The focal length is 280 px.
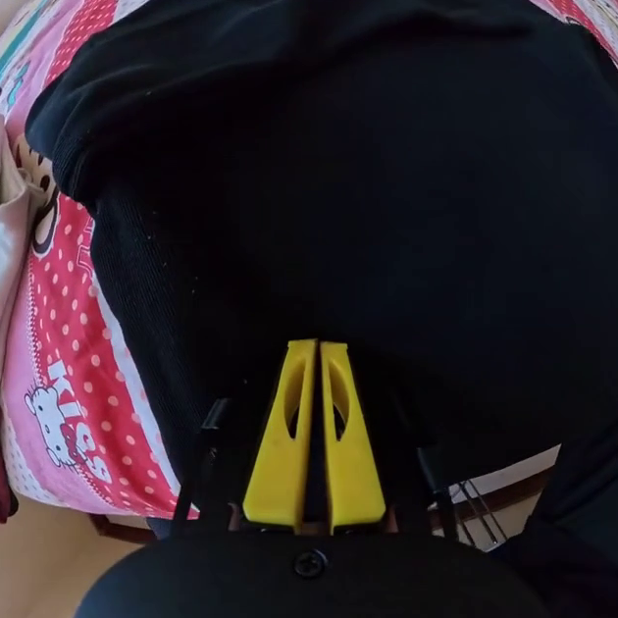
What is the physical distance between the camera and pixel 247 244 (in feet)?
0.53

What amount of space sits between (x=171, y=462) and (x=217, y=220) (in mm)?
167

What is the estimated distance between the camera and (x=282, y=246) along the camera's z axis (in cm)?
16.0

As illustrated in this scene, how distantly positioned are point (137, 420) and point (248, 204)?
170 mm

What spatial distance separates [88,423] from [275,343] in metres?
0.18

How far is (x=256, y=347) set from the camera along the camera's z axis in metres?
0.15

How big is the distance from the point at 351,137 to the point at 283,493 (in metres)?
0.19

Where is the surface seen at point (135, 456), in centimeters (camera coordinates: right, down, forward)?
(-14.1, 11.2, 17.5)

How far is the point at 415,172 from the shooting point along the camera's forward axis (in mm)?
156

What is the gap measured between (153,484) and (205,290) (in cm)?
16.8

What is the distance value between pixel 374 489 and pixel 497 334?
14.2cm

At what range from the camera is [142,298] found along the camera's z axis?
0.478 ft

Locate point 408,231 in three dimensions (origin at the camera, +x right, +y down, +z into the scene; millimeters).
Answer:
(58, -47, 155)

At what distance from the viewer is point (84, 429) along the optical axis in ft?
0.58

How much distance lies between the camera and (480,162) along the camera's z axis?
152 mm

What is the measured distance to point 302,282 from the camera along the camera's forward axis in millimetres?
158

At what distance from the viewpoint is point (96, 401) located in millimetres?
170

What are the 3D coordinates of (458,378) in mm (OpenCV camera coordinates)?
(93, 41, 152)
